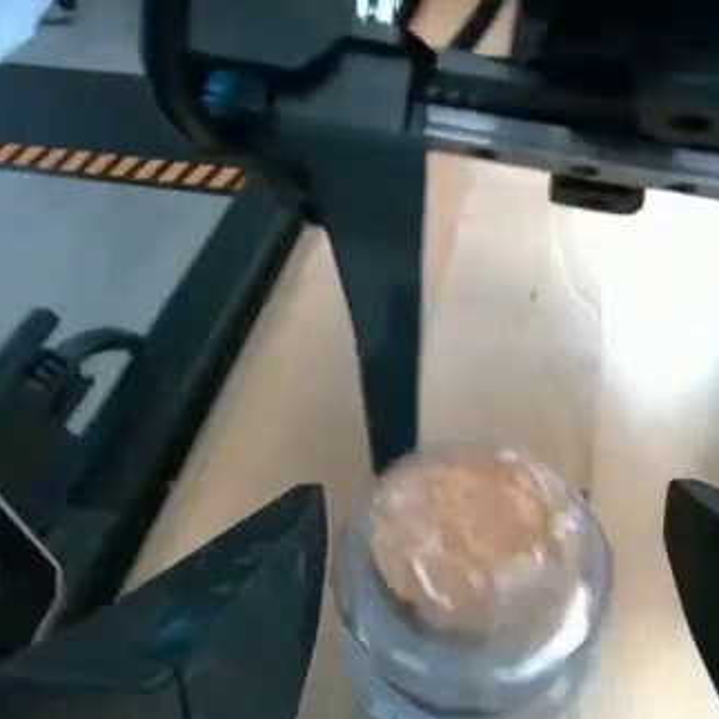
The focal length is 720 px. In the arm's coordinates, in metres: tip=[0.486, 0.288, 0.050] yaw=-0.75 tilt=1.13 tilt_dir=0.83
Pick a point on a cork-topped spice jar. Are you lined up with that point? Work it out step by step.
Cork-topped spice jar: pixel (468, 584)
Going straight down, the gripper lands at: (490, 521)
Error right in the image ≈ -0.004 m
Error up in the image ≈ -0.018 m
Image right, in the arm's axes = (cos(yaw), sin(yaw)) = (cos(-0.75), sin(-0.75)) = (0.732, -0.682)
Image up, in the arm's axes = (-sin(yaw), cos(yaw)) = (0.682, 0.732)
Move = error right · image right + error up · image up = -0.004 · (0.732, -0.682) + (-0.018) · (0.682, 0.732) = (-0.015, -0.010) m
New position = tip + move = (0.486, 0.288) + (-0.015, -0.010) = (0.471, 0.278) m
Length of the move = √((-0.015)² + (-0.010)²) = 0.018 m
Lined up (within 0.02 m)? 0.018 < 0.02, so yes
